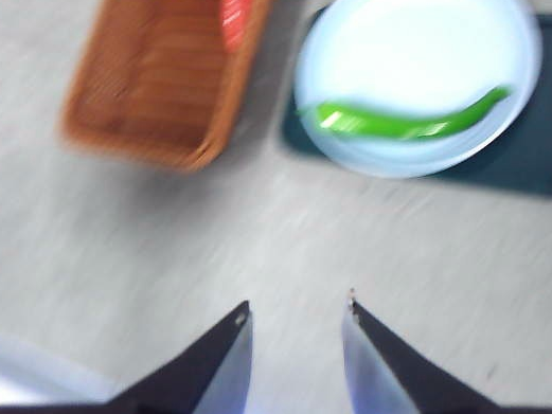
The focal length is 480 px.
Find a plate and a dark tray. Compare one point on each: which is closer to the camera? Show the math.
Plate: at (415, 41), depth ≈ 44.1 cm
Dark tray: at (540, 154), depth ≈ 38.8 cm
Compare the depths: 38.8 < 44.1
Closer: dark tray
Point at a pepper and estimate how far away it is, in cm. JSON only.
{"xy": [348, 121], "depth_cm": 40.8}
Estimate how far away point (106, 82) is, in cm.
51.3
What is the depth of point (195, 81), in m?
0.509
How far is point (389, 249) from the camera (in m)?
0.412
